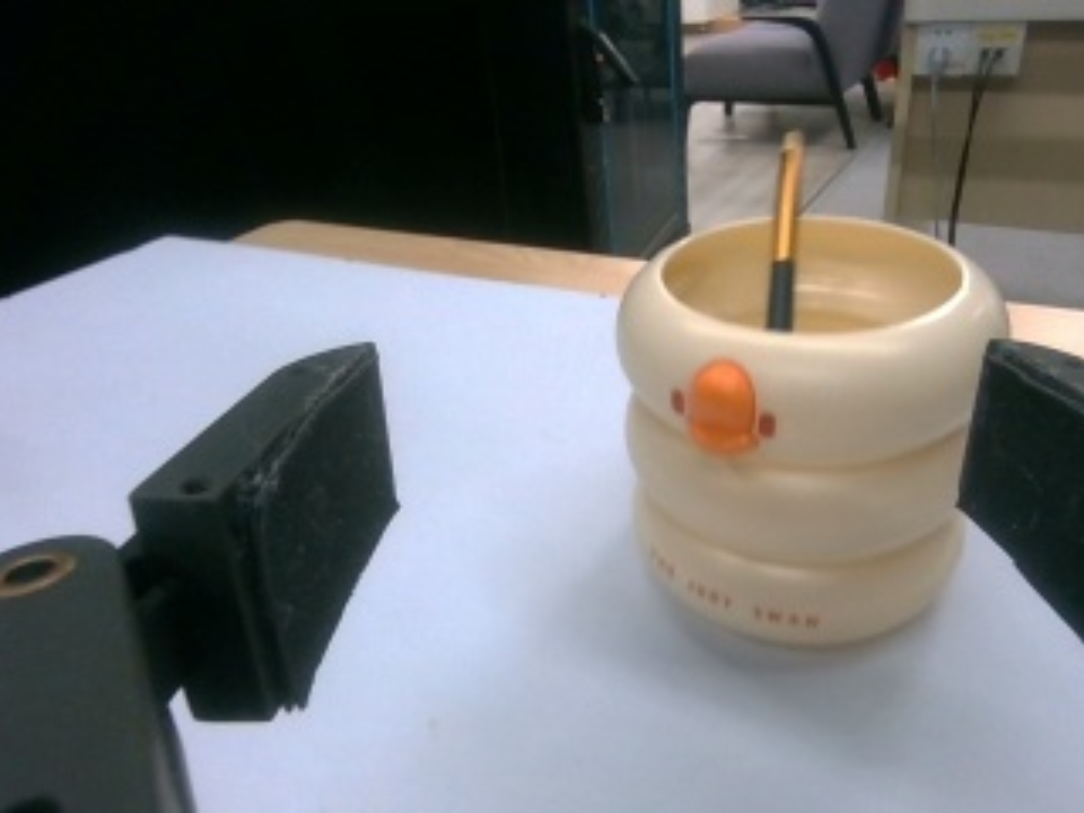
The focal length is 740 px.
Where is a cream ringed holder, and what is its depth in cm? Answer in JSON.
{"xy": [807, 438], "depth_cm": 16.5}
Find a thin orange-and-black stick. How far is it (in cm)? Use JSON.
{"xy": [784, 235], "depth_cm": 21.4}
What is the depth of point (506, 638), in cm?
22.5
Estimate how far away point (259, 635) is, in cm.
7.2
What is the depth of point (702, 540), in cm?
20.3
